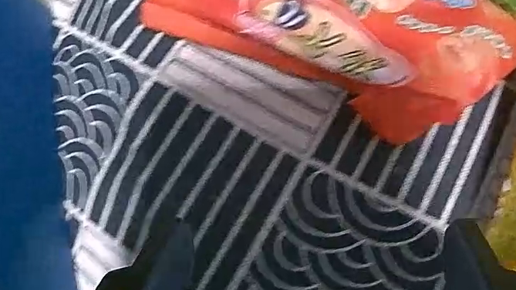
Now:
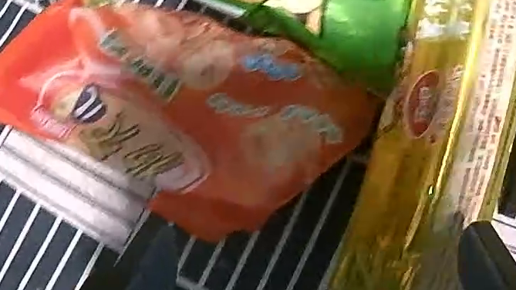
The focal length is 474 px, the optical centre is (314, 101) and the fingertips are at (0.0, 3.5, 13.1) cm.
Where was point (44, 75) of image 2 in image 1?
out of view
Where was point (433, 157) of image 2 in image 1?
out of view
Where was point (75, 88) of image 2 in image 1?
out of view
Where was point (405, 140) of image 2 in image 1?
out of view
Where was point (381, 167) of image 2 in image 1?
out of view
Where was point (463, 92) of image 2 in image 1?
out of view
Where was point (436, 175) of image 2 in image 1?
out of view
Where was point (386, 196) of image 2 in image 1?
out of view
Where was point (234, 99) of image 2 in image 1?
[420, 20]
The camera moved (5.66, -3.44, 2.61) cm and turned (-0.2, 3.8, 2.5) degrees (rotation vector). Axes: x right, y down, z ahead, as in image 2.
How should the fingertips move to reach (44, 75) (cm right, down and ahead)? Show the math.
Match in image 1: out of view, so can't triangulate
Depth ≈ 15.2 cm
Right of the camera ≈ -9.8 cm
Down from the camera ≈ -0.9 cm
Offset = (right, down, depth) - fingertips = (-9.8, -0.9, 15.2) - (0.0, 3.5, 13.1) = (-9.8, -4.4, 2.1) cm
Between the fingers? no
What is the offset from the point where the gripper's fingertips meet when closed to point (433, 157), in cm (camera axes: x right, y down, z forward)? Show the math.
Match in image 1: out of view, so can't triangulate
Depth ≈ 12.4 cm
Right of the camera = (x - centre x) × depth / focal length = (433 - 314) × 12.4 / 474 = 3.1 cm
Down from the camera = (y - centre y) × depth / focal length = (157 - 101) × 12.4 / 474 = 1.5 cm
Offset = (right, down, depth) - fingertips = (3.1, 1.5, 12.4) - (0.0, 3.5, 13.1) = (3.1, -2.0, -0.7) cm
Between the fingers? no
